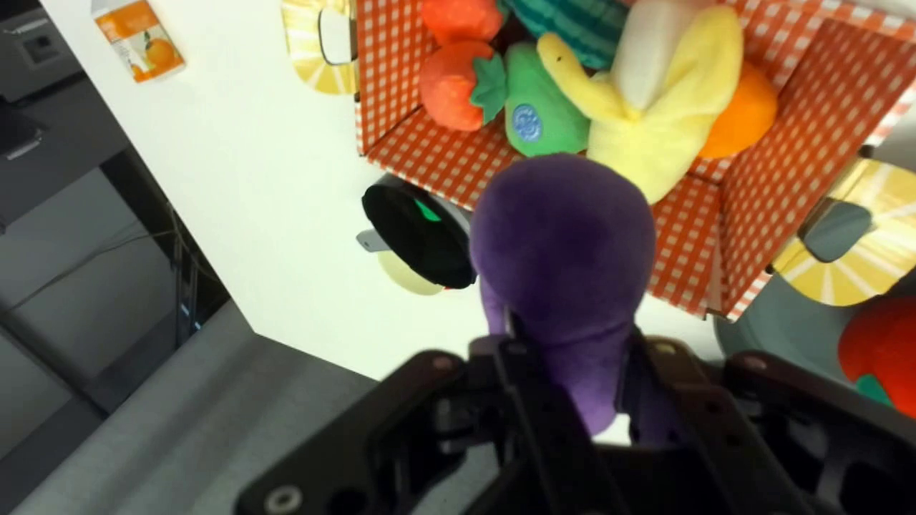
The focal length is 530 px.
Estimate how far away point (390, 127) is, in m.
0.38
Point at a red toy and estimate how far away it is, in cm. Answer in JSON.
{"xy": [884, 351], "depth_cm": 31.3}
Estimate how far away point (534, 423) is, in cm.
9.3
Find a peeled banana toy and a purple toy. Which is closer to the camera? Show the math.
Peeled banana toy: pixel (644, 135), depth ≈ 25.0 cm
Purple toy: pixel (566, 229), depth ≈ 12.6 cm
Depths: 12.6 < 25.0
Closer: purple toy
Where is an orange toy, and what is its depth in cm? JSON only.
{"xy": [748, 119], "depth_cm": 27.7}
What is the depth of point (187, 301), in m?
3.13
